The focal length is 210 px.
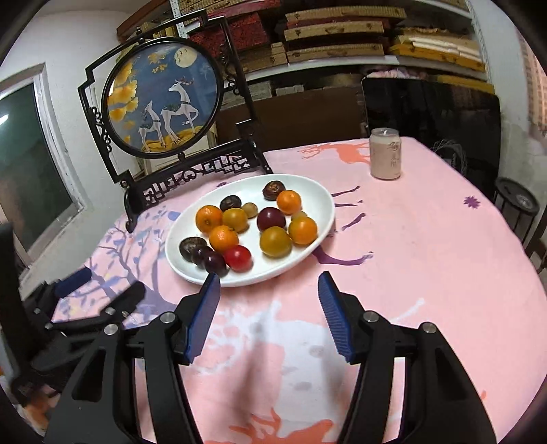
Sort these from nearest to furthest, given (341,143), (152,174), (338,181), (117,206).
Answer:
(338,181), (152,174), (341,143), (117,206)

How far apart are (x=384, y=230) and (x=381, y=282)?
0.084 meters

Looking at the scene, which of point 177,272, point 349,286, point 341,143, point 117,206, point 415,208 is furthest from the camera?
point 117,206

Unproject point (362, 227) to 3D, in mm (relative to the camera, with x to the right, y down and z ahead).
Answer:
(125, 6, 269)

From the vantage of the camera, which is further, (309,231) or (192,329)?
(309,231)

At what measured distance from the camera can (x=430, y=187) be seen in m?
0.293

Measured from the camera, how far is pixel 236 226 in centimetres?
30.6

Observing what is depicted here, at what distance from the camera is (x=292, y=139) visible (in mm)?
1107

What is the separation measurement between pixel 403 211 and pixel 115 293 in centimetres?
48.7

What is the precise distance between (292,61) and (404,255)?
110.2 cm

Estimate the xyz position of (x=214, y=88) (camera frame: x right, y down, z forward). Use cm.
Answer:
(-12.9, -31.2, 40.3)

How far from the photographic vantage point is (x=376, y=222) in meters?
0.270

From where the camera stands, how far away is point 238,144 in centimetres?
48.3

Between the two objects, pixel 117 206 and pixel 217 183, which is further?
pixel 117 206

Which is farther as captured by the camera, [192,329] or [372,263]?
[372,263]

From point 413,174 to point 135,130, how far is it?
0.621 m

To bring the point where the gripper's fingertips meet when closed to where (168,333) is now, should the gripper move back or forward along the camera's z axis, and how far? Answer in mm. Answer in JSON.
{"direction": "back", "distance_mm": 63}

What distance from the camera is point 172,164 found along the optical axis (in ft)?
1.542

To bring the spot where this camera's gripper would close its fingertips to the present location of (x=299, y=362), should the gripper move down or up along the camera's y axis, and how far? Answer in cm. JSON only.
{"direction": "down", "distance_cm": 8.7}

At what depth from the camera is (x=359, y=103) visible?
35.73 inches

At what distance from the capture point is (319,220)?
285mm

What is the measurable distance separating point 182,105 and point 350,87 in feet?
2.902

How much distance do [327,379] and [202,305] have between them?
130 mm

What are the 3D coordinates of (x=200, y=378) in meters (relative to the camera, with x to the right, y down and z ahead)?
(-0.068, 0.151, 0.155)

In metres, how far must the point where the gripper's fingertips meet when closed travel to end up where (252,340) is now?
0.097

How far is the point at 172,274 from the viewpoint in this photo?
0.282m

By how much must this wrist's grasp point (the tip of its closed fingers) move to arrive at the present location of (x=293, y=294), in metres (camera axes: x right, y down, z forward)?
(0.024, 0.041, 0.088)
